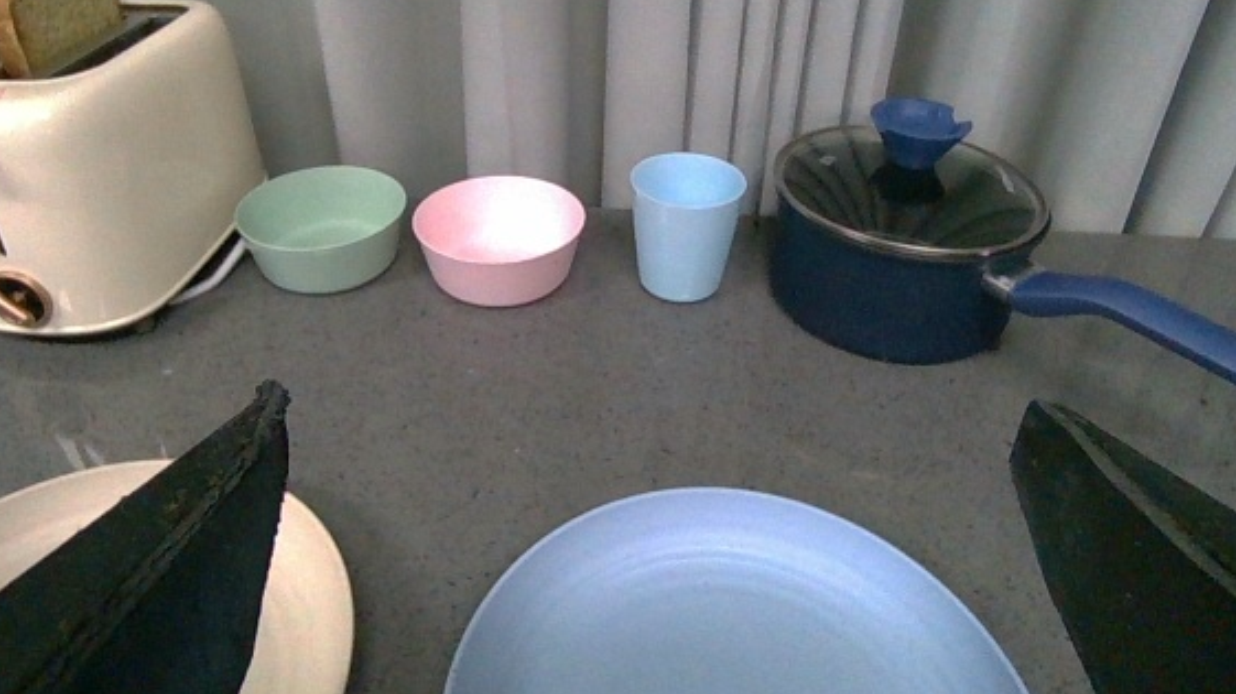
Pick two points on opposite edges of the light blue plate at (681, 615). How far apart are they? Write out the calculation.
Physical size ≈ 20.7 cm
Opposite edges: (474, 617), (974, 617)
Size in the image = 974 - 474 = 500 px
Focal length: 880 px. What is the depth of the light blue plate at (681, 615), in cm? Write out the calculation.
Depth = focal length × physical size / size in the image = 880 × 20.7 / 500 = 36.4 cm
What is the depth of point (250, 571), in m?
0.09
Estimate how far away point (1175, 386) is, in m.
0.52
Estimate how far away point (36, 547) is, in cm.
39.3
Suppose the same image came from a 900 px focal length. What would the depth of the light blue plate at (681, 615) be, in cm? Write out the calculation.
Depth = focal length × physical size / size in the image = 900 × 20.7 / 500 = 37.3 cm
